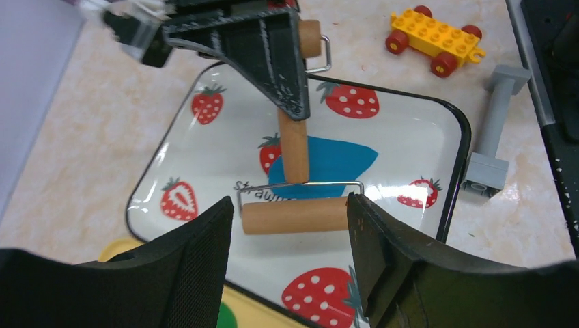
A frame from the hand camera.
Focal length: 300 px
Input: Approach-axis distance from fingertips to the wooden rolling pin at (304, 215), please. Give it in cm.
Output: Looks like 5 cm.
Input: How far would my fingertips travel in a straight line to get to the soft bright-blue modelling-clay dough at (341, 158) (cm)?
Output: Roughly 20 cm.
